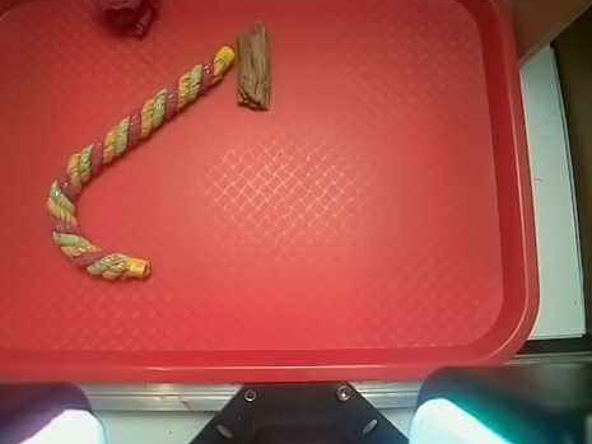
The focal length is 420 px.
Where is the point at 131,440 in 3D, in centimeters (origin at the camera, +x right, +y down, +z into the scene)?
(-11.0, 14.8, 26.1)

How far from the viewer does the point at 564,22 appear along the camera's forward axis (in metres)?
0.28

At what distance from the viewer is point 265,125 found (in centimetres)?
30.4

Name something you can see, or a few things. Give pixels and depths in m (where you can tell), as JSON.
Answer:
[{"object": "wood chip", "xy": [255, 66], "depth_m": 0.295}, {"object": "twisted rope", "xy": [117, 138]}, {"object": "big red tray", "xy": [392, 261], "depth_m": 0.295}]

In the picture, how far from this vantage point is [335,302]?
0.29 metres

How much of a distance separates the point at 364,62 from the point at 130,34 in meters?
0.17

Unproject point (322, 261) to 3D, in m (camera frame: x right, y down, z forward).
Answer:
(0.019, 0.027, 0.291)

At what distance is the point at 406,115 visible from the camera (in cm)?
31.4

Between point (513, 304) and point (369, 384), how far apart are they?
0.11 metres

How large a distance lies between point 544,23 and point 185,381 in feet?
1.12

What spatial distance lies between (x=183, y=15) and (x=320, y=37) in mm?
103

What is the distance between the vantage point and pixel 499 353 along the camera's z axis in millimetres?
283

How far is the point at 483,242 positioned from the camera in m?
0.30

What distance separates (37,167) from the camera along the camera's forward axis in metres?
0.28

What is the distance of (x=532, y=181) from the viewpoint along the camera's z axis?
1.048ft
